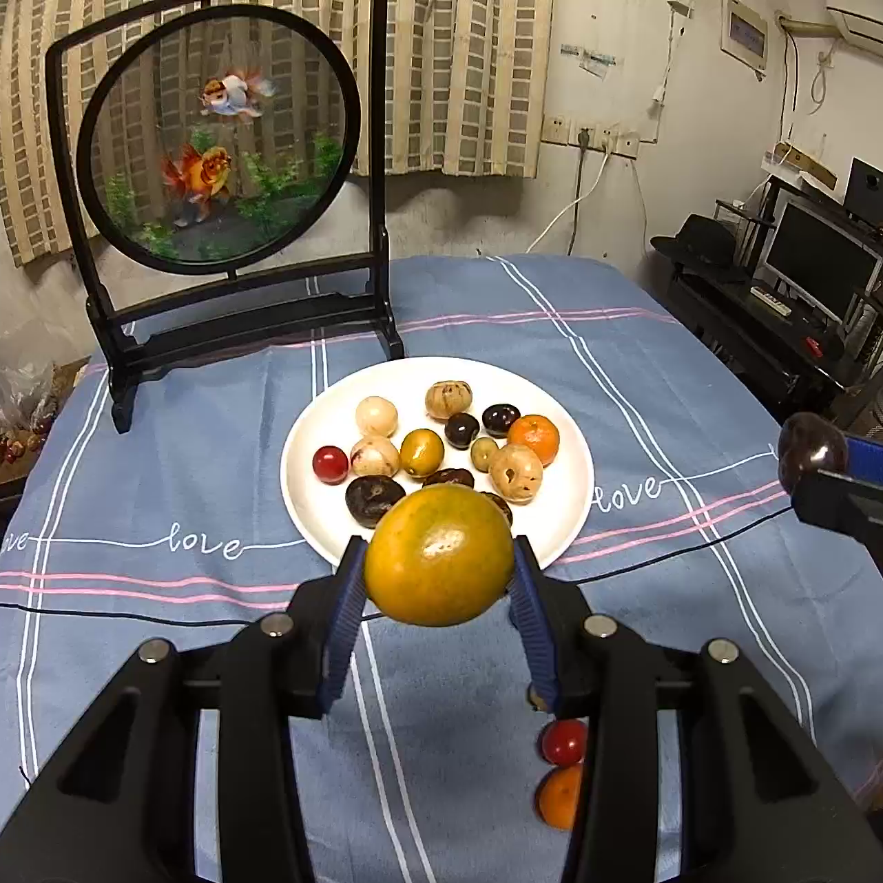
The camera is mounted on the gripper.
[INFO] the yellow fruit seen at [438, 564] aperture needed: 3.8 centimeters.
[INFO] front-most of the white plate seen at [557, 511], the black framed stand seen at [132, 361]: The white plate.
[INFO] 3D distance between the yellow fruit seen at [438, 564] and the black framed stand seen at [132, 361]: 50.9 centimeters.
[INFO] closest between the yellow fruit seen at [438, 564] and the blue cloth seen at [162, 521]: The yellow fruit.
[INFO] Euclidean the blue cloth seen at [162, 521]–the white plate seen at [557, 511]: 33.6 centimeters.
